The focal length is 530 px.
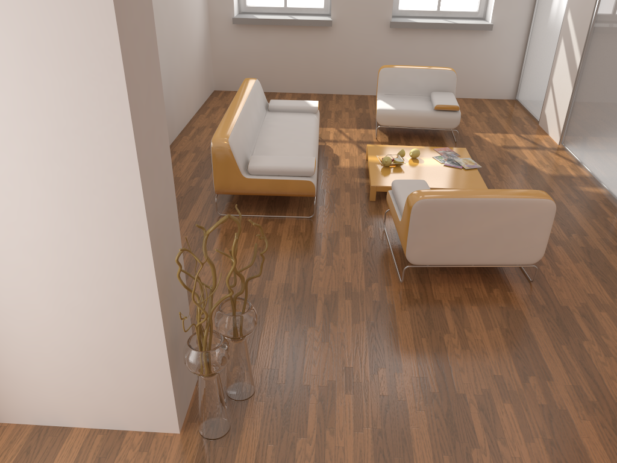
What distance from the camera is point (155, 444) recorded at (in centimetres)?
246

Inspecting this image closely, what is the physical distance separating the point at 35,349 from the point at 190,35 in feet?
16.4

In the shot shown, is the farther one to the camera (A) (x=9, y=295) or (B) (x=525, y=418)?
(B) (x=525, y=418)

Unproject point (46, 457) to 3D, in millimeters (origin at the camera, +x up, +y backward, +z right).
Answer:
(-1012, -2389, -1170)

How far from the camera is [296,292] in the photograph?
3.49 meters

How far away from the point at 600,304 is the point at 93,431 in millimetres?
3060

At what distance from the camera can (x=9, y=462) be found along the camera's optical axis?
2.37m

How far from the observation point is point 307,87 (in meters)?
7.62

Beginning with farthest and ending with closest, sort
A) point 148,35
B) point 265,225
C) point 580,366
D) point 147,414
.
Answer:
1. point 265,225
2. point 580,366
3. point 147,414
4. point 148,35

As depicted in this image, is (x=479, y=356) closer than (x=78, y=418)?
No

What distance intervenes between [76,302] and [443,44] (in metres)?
6.42

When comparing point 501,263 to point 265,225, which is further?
point 265,225

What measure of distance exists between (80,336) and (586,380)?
100.0 inches

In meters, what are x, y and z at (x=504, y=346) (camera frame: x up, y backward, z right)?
(-0.66, -3.07, 1.13)

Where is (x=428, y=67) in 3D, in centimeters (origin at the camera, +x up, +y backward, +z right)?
(191, -625, 141)

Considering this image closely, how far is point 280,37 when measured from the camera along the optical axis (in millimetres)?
7304

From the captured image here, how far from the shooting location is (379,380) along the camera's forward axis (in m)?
2.83

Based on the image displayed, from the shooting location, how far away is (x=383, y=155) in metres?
5.08

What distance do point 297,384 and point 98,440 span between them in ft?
3.23

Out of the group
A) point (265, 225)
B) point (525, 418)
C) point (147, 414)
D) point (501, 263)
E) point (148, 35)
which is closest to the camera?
point (148, 35)

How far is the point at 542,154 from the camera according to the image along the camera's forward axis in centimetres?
570

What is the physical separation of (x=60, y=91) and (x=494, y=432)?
7.69 ft

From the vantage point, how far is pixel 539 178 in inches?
203
